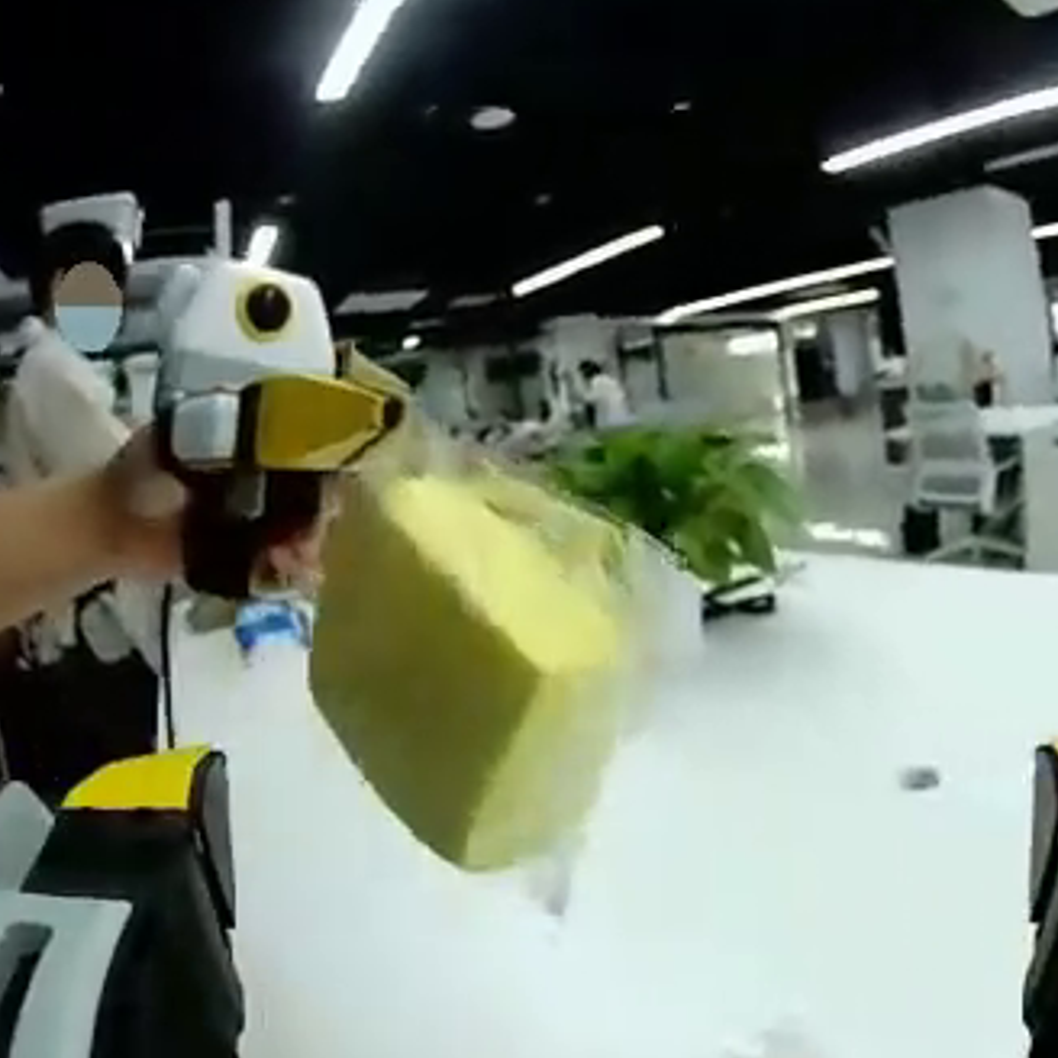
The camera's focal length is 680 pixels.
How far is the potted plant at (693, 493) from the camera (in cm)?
87.5
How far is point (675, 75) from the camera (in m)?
3.248
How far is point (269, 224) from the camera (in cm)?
397.2
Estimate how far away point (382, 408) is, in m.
0.169
